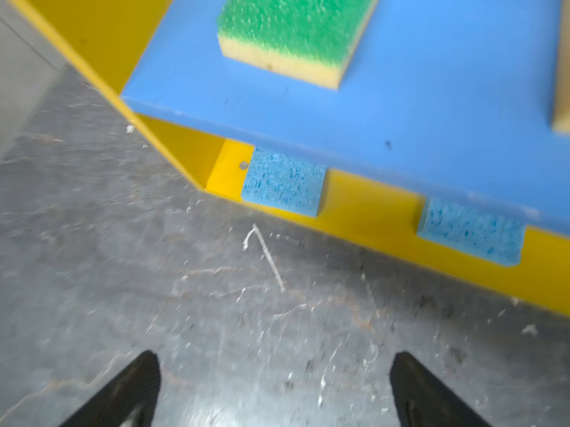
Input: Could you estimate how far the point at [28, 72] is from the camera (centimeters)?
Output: 38.9 centimeters, roughly.
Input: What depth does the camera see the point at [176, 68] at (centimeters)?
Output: Depth: 14.9 centimeters.
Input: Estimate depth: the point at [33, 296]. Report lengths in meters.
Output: I'd estimate 0.268 meters.
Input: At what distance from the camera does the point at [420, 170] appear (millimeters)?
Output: 120 millimeters or so.
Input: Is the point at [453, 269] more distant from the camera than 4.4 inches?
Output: Yes
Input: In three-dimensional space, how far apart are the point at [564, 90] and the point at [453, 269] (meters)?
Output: Close to 0.152 meters.
